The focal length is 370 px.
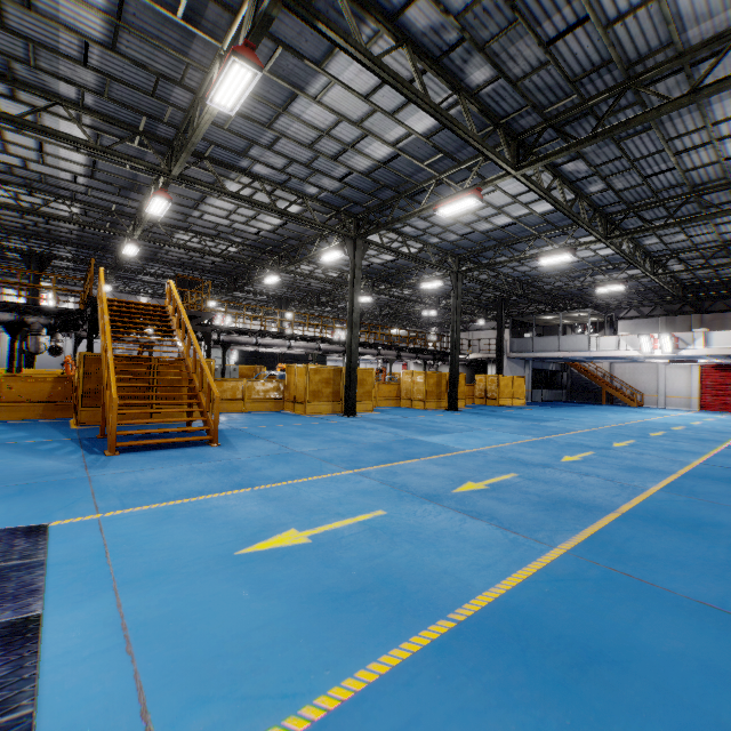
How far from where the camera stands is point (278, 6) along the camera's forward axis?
6125 millimetres

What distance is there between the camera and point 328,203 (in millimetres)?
15672

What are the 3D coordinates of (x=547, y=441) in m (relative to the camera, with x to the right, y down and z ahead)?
(5.82, 2.43, 11.67)

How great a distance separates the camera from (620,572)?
3.70 m

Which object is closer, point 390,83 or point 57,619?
point 57,619

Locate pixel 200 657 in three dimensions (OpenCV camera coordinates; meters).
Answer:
(-1.09, 1.92, 2.41)

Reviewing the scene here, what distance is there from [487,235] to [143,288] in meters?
31.3

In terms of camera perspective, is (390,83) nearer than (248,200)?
Yes

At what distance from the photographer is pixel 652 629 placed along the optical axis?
112 inches

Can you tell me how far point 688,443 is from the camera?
12344mm

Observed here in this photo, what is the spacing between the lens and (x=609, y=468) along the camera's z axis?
8.23 meters

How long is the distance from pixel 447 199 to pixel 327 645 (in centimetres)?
1314

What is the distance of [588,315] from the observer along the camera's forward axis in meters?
26.0

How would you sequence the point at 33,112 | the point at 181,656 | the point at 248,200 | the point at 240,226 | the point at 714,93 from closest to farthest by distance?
the point at 181,656, the point at 714,93, the point at 33,112, the point at 248,200, the point at 240,226

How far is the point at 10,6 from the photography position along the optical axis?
24.7 ft

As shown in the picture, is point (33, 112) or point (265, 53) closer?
point (265, 53)

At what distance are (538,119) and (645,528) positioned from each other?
34.5ft

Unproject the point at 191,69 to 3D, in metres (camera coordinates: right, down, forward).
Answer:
(-4.25, -7.24, 8.92)

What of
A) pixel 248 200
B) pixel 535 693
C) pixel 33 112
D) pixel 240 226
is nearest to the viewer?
pixel 535 693

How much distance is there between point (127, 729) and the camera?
1.91m

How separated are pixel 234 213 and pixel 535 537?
17469mm

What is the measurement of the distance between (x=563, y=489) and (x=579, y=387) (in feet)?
117

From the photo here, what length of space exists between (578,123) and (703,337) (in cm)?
1832
